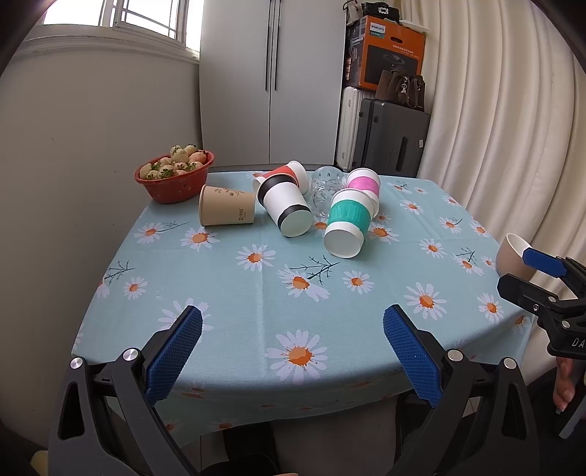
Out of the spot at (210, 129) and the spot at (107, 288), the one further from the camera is the spot at (210, 129).
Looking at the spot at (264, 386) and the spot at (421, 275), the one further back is the spot at (421, 275).
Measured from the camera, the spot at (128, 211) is 68.1 centimetres away.
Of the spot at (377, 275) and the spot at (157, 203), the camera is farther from the spot at (157, 203).
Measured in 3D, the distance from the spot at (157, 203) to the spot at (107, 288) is 24.2 centimetres.
